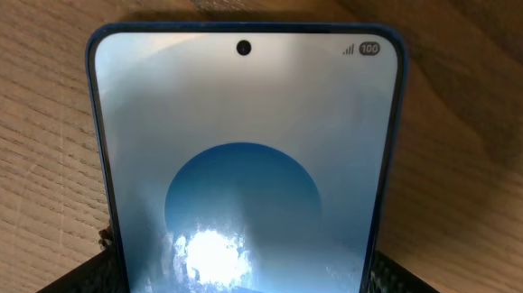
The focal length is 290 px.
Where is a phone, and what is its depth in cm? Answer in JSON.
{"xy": [246, 108], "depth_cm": 7.0}
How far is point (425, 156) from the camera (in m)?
0.08
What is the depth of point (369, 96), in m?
0.07
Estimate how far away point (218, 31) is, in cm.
6.5
